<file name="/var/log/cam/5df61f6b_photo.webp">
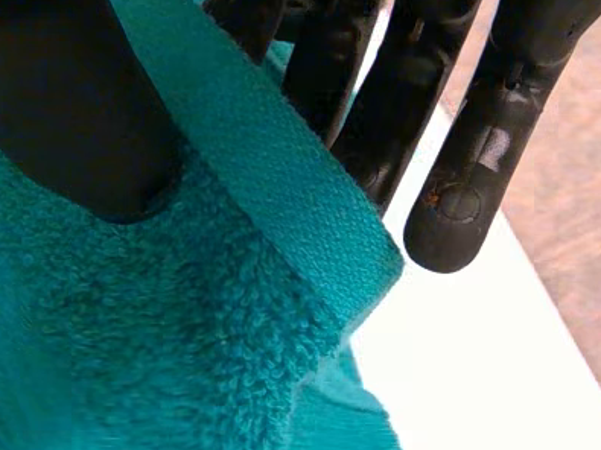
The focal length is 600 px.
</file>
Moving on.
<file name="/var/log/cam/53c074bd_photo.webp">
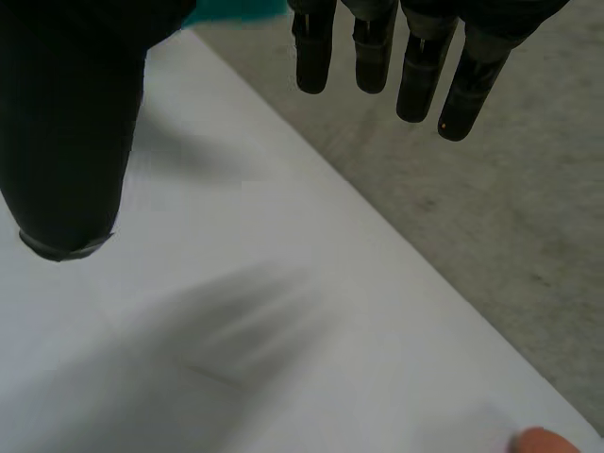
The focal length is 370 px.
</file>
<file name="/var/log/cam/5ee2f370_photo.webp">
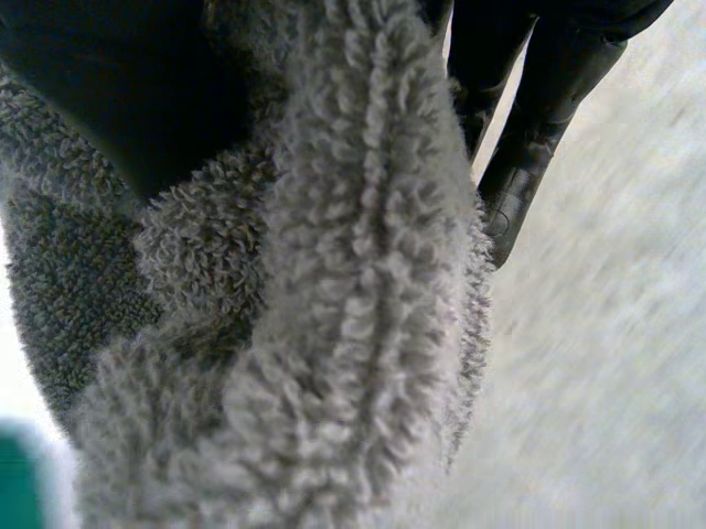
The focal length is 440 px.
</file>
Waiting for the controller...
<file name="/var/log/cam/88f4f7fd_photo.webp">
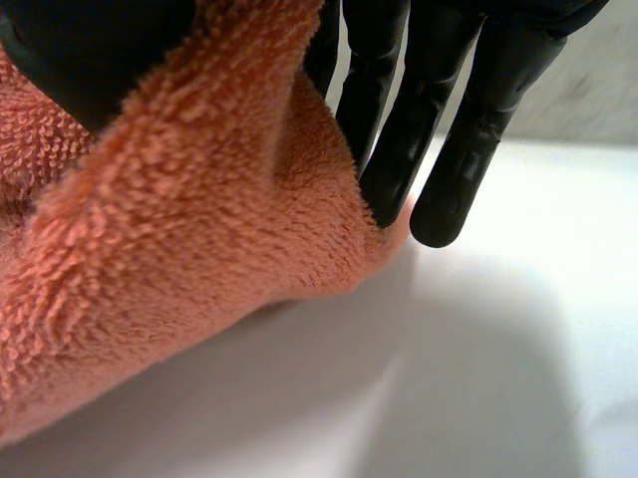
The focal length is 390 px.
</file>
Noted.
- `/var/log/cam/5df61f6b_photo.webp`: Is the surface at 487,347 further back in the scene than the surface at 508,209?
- no
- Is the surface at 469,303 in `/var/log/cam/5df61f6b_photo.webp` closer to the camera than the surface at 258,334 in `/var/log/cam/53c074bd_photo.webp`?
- no
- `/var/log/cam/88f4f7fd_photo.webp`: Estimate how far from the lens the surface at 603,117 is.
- 51.1 cm
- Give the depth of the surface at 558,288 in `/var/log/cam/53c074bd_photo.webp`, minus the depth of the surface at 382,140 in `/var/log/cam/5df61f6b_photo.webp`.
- 43.6 cm
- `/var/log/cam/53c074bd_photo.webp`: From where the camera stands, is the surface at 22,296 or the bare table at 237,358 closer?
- the surface at 22,296
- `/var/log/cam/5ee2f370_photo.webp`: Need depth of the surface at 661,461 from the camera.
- 48.3 cm
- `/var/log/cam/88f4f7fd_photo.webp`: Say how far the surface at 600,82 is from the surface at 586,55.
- 3.9 cm
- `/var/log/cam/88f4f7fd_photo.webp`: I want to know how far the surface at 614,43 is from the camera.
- 48.0 cm
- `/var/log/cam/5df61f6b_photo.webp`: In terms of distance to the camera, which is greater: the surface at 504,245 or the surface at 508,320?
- the surface at 504,245
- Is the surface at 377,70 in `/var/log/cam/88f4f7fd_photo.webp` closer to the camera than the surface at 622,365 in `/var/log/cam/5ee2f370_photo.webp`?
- yes
